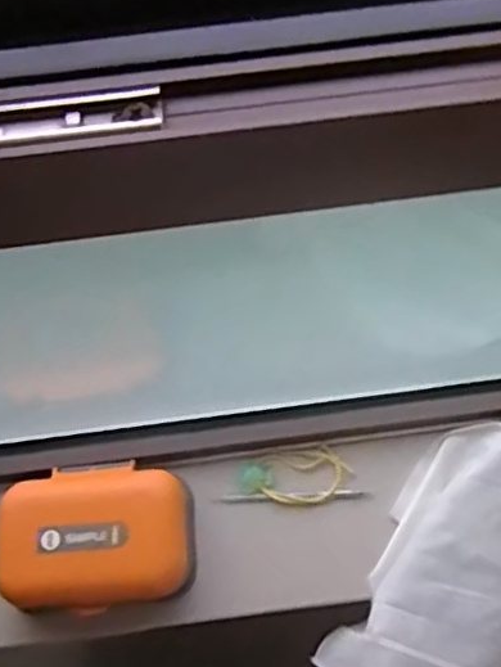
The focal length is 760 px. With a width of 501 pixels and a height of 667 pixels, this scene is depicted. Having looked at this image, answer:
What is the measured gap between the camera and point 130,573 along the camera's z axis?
492 millimetres

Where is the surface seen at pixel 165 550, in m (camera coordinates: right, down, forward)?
(-0.053, 0.135, 0.494)

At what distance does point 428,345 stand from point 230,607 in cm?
23.6

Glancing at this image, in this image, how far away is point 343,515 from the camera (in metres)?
0.540

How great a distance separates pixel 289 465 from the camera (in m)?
0.551

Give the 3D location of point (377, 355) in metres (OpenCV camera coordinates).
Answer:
(0.097, 0.016, 0.590)

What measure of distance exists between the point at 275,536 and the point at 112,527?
4.51 inches

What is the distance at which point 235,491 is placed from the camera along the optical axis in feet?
1.792

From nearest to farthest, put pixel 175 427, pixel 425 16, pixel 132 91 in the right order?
1. pixel 132 91
2. pixel 425 16
3. pixel 175 427

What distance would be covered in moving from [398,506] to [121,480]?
0.624 feet

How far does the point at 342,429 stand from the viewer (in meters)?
0.555

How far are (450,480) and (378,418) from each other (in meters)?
0.063

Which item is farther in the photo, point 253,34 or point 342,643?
point 342,643

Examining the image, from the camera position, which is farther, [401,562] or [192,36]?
[401,562]

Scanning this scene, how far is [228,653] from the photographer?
1.009 meters

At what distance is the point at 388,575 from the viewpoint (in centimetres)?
52.2

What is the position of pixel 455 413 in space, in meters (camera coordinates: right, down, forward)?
(0.146, 0.056, 0.552)

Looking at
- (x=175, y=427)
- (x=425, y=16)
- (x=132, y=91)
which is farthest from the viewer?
(x=175, y=427)

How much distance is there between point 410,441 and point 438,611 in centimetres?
11.0

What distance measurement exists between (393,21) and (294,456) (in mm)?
382

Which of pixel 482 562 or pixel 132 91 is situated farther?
pixel 482 562

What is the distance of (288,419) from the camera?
55.4 cm

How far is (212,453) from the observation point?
1.804 ft
